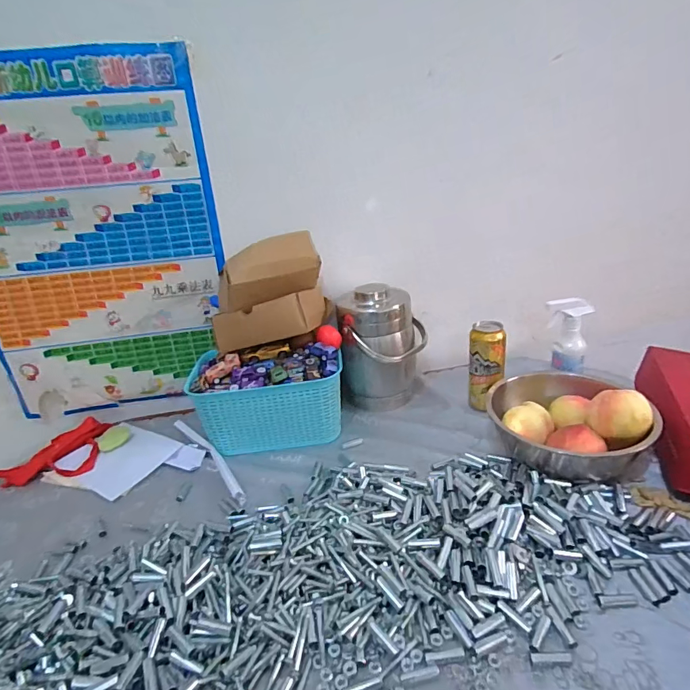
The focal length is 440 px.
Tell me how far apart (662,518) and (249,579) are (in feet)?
1.735

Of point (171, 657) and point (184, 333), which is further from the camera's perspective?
point (184, 333)

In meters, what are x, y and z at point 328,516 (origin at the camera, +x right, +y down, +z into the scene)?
(-0.022, 0.234, 0.596)

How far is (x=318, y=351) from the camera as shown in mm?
780

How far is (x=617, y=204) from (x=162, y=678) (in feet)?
3.903

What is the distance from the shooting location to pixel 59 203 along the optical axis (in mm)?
802

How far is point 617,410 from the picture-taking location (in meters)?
0.623

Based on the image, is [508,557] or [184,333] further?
[184,333]

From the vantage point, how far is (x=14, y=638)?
47.7cm

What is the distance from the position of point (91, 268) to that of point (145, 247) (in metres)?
0.107

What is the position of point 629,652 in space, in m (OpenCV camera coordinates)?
(0.285, 0.308, 0.436)

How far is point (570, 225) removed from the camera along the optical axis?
101.0cm

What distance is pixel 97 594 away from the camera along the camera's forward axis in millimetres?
528

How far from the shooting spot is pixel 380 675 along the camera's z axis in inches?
17.13

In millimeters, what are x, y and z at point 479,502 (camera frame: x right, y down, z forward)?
(179, 210, 580)

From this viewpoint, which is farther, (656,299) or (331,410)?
(656,299)

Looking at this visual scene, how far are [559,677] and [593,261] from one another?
89.0cm

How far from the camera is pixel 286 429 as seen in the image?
0.780m

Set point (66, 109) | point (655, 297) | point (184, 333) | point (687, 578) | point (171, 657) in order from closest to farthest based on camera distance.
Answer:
point (171, 657), point (687, 578), point (66, 109), point (184, 333), point (655, 297)

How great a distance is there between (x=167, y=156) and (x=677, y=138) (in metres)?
1.067

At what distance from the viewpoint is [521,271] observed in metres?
1.025

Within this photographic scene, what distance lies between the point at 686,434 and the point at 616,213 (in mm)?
622

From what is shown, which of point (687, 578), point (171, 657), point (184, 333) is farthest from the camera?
point (184, 333)
